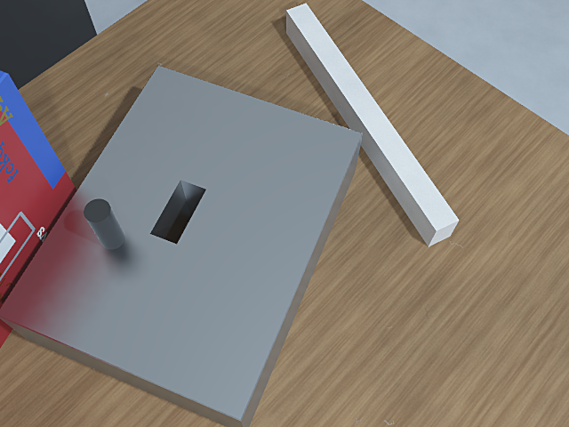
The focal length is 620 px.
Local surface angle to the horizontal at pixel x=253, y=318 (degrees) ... 0
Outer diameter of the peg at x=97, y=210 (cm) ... 1.2
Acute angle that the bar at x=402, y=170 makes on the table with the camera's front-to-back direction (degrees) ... 27
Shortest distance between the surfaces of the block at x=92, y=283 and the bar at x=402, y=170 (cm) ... 1.2
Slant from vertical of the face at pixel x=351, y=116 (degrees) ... 1
